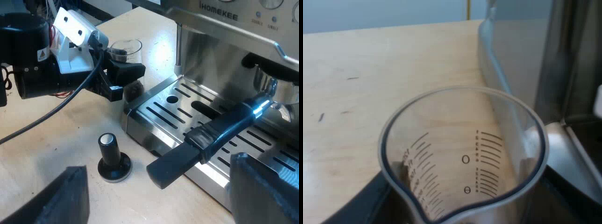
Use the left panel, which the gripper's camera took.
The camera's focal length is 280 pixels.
Distance of the steam wand at [177, 47] relative to the black knob at [112, 159]?

The real-world distance between the black knob at [112, 159] and the steam wand at [177, 47] is approximately 19.4 centimetres.

At what distance from the camera does the slotted drip tray at [182, 105] appear?

Relative to the camera, the slotted drip tray at [182, 105] sits at a depth of 44.4 centimetres.

Compute the depth of the espresso machine at [219, 19] in camera coordinates.

From where the picture was taken, the espresso machine at [219, 19] is about 23.7 centimetres away.

Depth of the spot at [186, 64] from the viewer?

In this image, the depth of the spot at [186, 64] is roughly 46.5 centimetres.

Looking at this photo, what's the depth of the black knob at [112, 159]?

The black knob at [112, 159] sits 40.0 centimetres from the camera.

At what distance from the camera does the steam wand at [177, 47] appear?

The steam wand at [177, 47] has a depth from the camera of 43.5 centimetres.

What's the length of the vector from the spot at [160, 86] to the spot at [33, 27]?

The straight-line distance between the spot at [160, 86] and the spot at [33, 27] is 22.2 centimetres.

